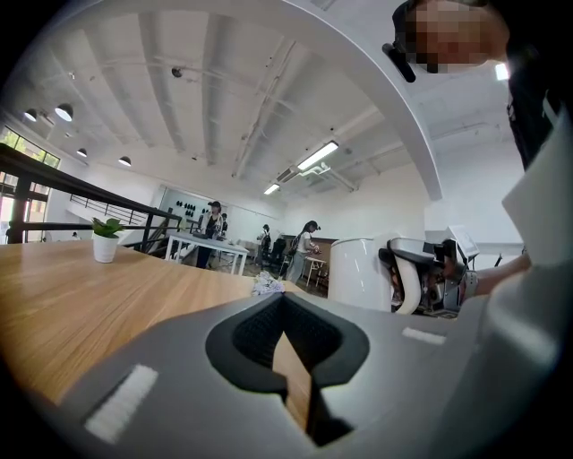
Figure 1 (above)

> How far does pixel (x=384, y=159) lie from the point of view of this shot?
8.3 feet
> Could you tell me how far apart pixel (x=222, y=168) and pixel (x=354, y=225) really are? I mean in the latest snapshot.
19.3 feet
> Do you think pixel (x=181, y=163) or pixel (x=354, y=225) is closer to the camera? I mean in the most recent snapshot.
pixel (x=354, y=225)
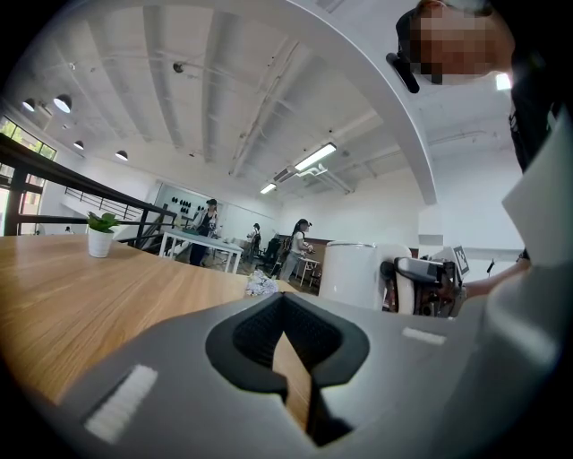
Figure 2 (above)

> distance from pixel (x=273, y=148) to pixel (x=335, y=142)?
6.3 feet
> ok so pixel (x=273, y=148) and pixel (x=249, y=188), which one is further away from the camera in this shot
pixel (x=249, y=188)
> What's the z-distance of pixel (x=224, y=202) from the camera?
18.6 feet
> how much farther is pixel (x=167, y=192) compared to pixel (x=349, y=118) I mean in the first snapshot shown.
10.2 feet
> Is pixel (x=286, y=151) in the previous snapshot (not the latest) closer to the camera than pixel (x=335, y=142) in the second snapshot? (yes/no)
no
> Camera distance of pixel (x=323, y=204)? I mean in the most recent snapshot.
14.7 feet
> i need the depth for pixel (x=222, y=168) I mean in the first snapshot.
18.5 feet
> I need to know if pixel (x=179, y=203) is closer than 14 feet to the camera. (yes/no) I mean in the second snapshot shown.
no
